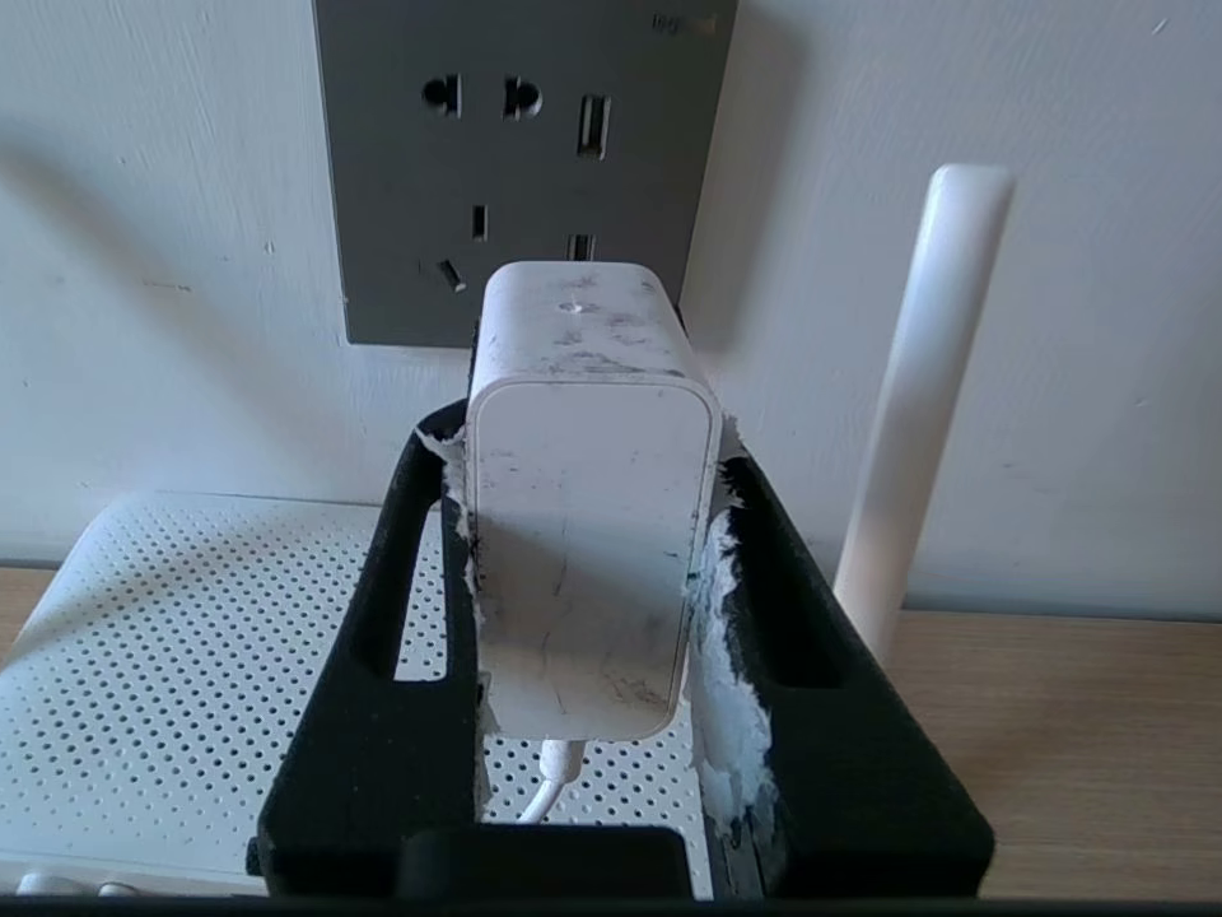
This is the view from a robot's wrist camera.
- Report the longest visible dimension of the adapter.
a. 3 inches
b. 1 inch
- a
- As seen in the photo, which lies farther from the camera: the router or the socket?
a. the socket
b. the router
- b
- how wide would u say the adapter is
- 1 inch
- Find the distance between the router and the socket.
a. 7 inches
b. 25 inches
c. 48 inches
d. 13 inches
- a
